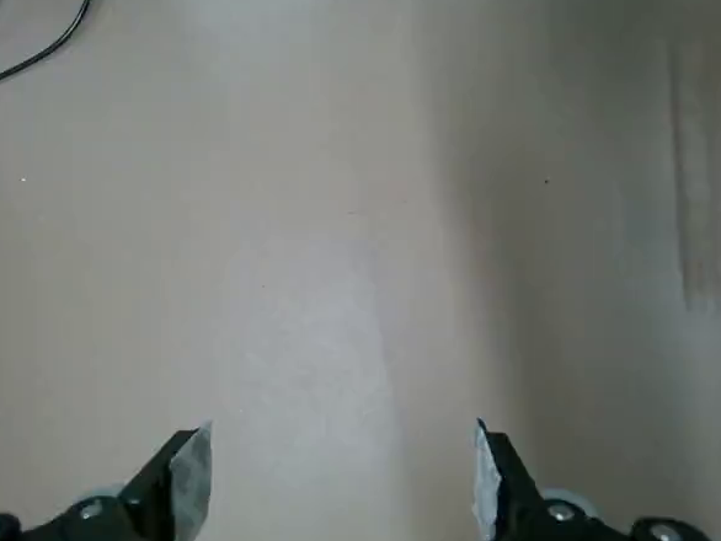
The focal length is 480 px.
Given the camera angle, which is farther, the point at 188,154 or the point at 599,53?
the point at 188,154

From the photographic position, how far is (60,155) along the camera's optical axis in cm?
50.9

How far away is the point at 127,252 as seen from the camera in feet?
1.684

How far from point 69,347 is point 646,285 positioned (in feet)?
2.011

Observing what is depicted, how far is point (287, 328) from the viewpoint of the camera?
50.2 cm

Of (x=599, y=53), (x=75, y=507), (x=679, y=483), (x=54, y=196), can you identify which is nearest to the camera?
(x=75, y=507)

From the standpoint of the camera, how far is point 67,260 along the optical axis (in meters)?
0.522

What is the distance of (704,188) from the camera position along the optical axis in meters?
0.441

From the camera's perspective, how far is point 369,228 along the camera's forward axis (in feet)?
1.577

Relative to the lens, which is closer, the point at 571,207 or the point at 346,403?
the point at 571,207

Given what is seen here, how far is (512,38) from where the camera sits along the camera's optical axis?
1.463 ft

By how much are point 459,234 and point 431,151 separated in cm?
8.5

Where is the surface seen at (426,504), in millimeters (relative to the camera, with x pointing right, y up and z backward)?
(71, -254, -506)

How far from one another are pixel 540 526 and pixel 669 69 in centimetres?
48.5

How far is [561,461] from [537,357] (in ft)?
0.380

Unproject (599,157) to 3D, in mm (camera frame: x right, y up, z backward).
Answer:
(227, 107, -449)

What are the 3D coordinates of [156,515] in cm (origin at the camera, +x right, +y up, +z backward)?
(-4.8, -5.8, -11.0)

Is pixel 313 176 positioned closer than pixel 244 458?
Yes

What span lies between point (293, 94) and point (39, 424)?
472 mm

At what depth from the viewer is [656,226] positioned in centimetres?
44.9

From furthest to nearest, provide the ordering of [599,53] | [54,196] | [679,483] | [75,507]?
[54,196] → [679,483] → [599,53] → [75,507]

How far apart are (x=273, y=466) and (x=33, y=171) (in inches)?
16.12

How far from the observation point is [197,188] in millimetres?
496
